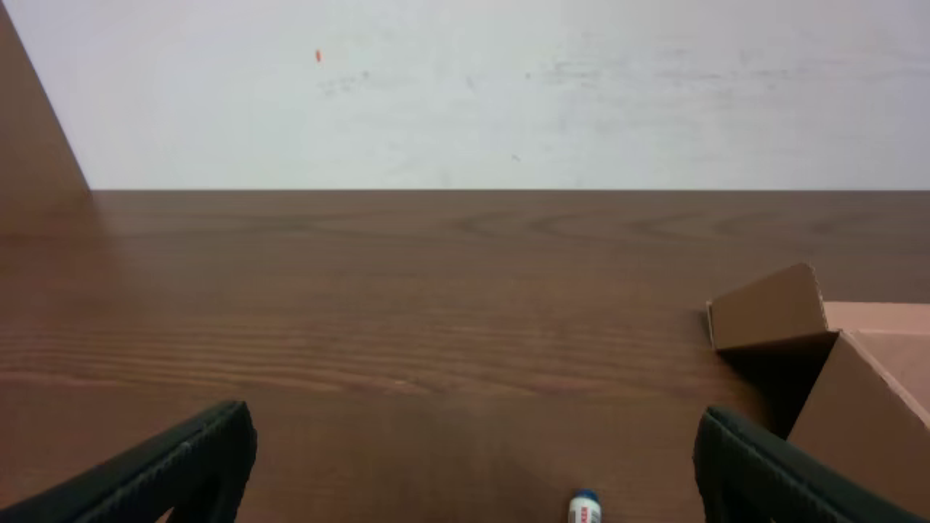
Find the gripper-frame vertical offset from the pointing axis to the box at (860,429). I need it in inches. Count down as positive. +3.0
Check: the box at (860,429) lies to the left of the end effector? No.
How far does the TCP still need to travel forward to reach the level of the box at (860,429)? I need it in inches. 3.0
